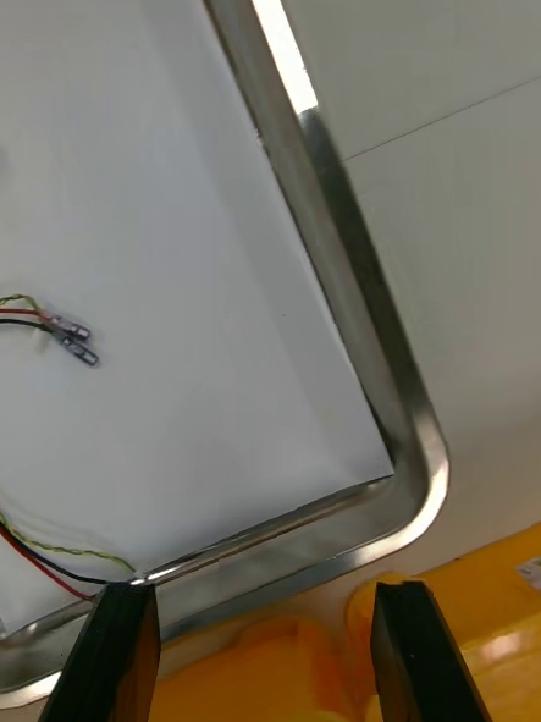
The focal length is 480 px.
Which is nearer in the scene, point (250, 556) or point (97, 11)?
point (97, 11)

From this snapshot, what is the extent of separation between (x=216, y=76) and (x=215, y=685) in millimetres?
281

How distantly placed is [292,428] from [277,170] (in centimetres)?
11.8

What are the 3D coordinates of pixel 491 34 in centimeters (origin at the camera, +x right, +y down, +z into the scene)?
(9.7, -14.3, 21.0)

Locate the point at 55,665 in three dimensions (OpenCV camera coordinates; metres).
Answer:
(-0.101, 0.143, 0.223)

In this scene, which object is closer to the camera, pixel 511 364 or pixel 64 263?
pixel 64 263

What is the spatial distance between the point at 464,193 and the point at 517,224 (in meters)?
0.030

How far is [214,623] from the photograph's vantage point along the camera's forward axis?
21.8cm

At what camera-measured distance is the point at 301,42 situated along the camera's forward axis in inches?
8.04

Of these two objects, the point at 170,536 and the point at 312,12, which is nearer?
the point at 312,12

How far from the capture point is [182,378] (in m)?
0.225

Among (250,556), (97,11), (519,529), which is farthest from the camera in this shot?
(519,529)

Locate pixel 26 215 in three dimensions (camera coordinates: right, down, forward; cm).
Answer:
(-10.6, -6.3, 20.7)

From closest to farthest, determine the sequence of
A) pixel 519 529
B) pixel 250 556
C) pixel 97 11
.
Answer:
pixel 97 11 < pixel 250 556 < pixel 519 529

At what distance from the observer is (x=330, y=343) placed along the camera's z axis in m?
0.227

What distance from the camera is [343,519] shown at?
0.762ft

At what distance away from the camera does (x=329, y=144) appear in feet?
0.603

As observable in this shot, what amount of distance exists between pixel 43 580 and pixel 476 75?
1.035 ft

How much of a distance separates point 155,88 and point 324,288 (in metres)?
0.112

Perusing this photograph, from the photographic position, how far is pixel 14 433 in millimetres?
224

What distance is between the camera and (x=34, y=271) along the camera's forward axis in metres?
0.211

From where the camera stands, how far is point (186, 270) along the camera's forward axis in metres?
0.216

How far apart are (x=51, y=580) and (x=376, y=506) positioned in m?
0.166
